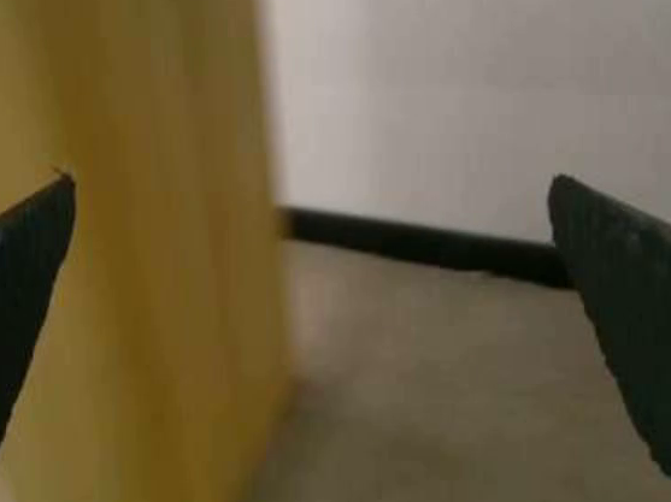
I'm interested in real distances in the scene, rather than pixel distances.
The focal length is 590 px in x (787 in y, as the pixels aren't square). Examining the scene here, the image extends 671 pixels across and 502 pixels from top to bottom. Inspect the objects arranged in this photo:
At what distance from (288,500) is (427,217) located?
35.9 cm

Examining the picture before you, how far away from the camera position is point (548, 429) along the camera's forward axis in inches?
27.87

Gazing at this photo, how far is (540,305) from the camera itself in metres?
0.854

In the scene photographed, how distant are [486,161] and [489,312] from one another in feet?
0.539

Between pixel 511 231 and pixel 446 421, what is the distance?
0.218 m

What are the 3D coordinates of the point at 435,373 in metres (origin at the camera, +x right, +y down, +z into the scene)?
(0.123, 0.116, 0.771)

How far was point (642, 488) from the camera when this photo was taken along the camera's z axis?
65.6 centimetres

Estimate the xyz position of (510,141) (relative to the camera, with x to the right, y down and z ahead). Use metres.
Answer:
(0.217, -0.105, 0.763)

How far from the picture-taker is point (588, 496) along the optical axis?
25.58 inches

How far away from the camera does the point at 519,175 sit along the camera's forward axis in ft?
2.542

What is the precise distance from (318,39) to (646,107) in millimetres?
400

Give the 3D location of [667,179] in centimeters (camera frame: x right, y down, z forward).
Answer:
(37.8, -6.3, 71.5)

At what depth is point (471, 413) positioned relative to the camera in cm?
72.5

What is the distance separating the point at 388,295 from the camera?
2.877ft

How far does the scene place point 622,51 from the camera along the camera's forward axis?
68.1 cm

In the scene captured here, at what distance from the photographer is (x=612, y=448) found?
2.263 feet

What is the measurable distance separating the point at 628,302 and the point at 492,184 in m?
0.709

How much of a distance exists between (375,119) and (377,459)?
1.117ft
